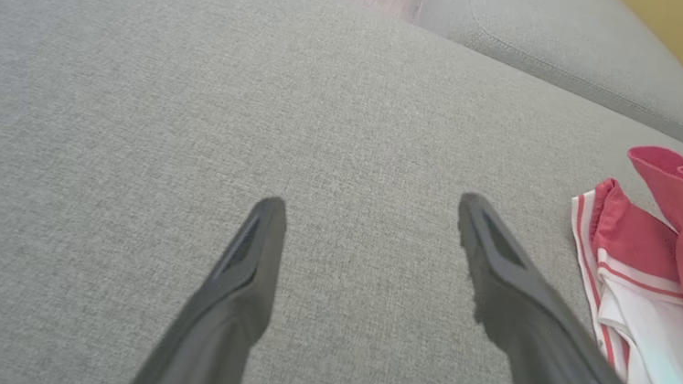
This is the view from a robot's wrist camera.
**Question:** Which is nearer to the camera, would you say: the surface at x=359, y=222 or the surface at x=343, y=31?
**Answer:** surface at x=359, y=222

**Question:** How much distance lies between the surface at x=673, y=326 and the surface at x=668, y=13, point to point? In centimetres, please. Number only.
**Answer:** 126.4

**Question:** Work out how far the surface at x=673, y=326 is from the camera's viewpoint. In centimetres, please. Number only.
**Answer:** 22.8

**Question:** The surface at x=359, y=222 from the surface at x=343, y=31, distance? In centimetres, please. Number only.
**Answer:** 21.4

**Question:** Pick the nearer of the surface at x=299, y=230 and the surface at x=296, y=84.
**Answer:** surface at x=299, y=230

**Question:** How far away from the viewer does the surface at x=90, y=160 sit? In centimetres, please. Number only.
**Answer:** 21.2

